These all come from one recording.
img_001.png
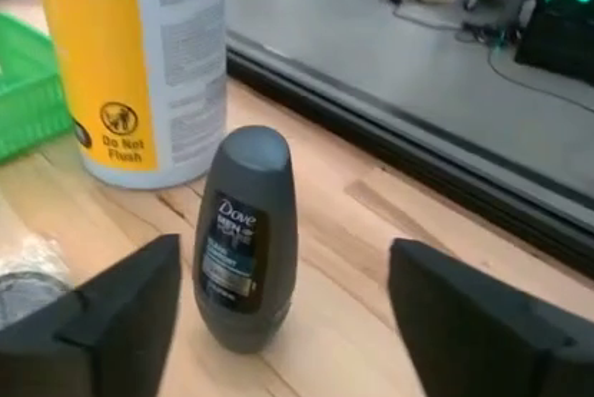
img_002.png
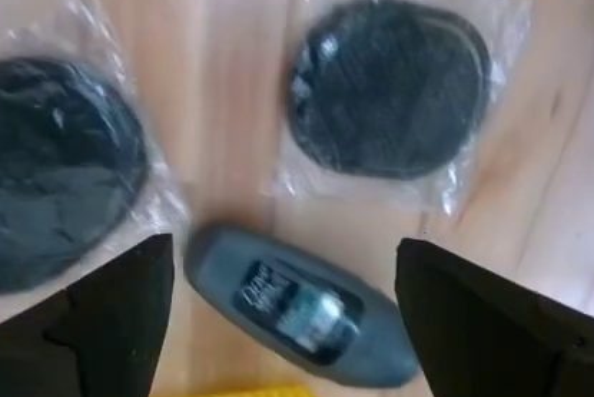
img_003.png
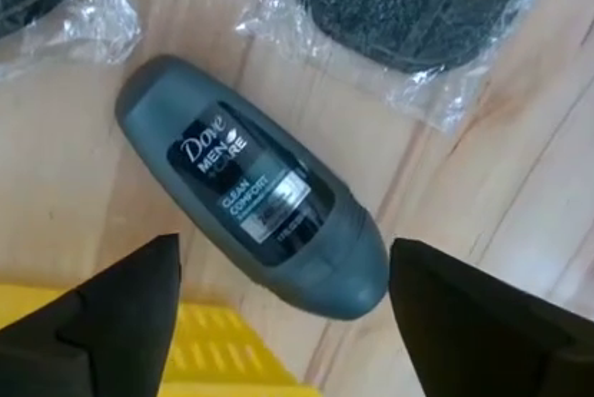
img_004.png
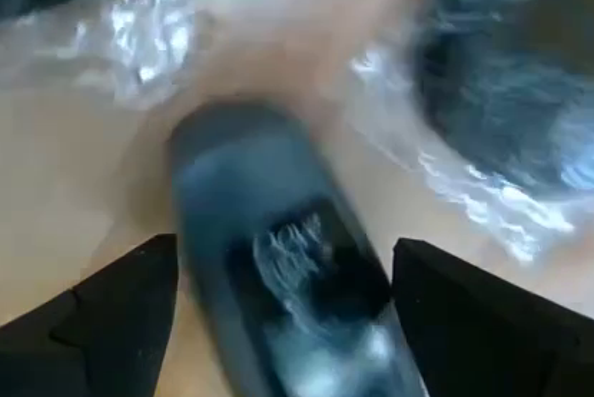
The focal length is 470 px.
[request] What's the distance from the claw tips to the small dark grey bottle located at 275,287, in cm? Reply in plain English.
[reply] The small dark grey bottle located at 275,287 is located 1.7 centimetres from the end effector's fingertips.
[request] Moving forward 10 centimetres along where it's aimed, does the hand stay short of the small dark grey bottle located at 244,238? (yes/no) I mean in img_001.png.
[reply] no
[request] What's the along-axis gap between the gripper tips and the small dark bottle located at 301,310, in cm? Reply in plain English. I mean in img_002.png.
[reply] The remaining forward travel before the fingers are even with the small dark bottle located at 301,310 is 6.0 centimetres.
